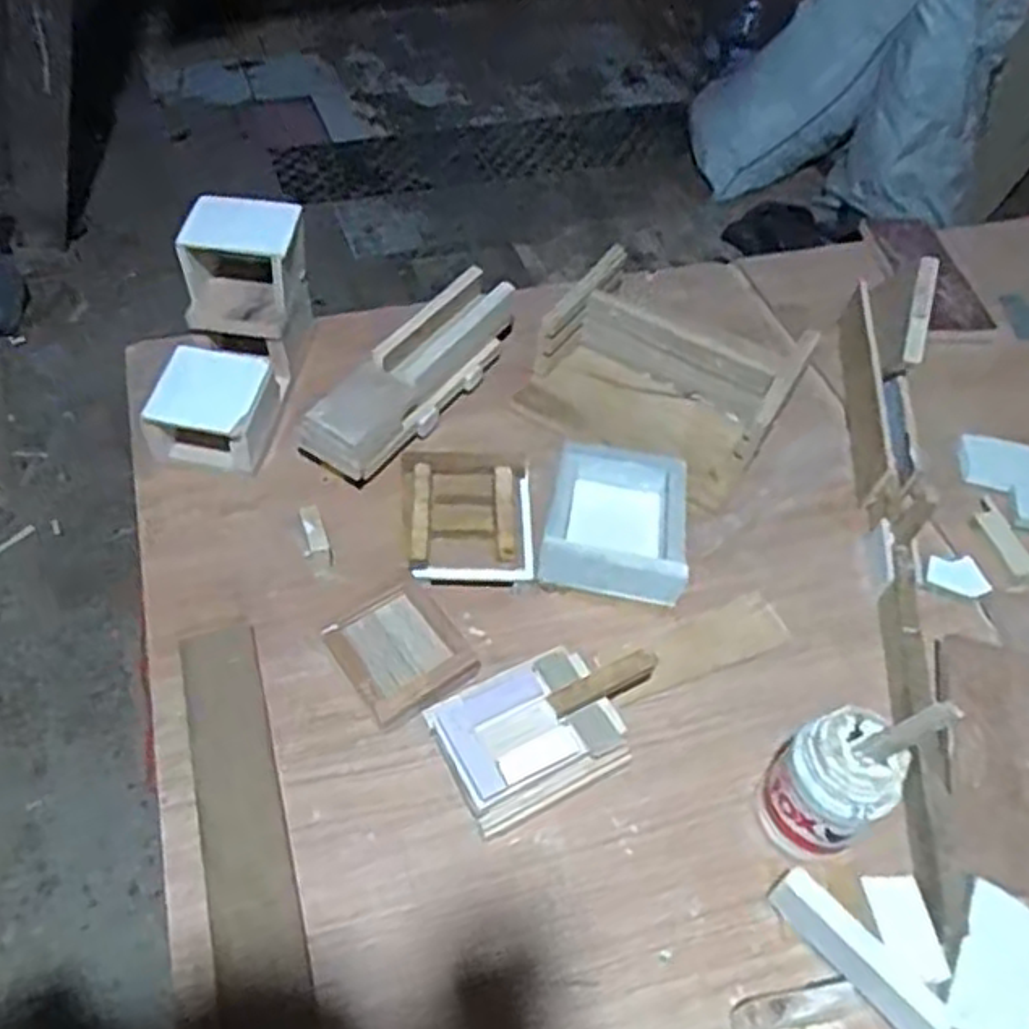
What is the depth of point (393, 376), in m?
0.956
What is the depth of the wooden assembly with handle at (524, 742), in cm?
77.2
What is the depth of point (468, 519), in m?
0.870
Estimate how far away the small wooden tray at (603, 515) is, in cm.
89.5
